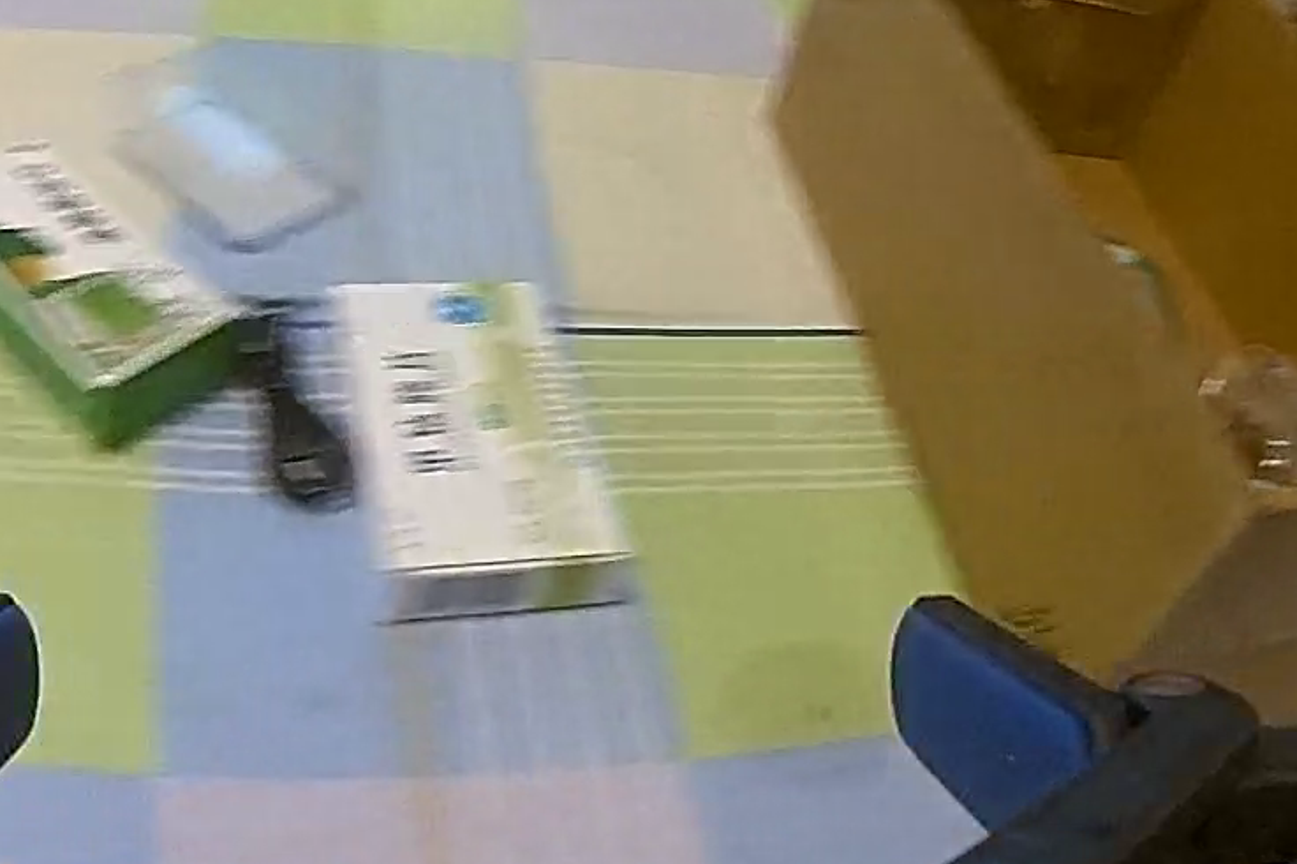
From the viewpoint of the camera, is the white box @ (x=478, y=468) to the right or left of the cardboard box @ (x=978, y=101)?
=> left
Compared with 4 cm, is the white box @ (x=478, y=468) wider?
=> yes
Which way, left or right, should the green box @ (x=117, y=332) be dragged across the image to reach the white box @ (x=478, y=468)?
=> right
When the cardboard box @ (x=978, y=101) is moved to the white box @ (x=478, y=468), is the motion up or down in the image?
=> down
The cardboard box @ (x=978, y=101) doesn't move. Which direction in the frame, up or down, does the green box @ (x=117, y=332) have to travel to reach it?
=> up
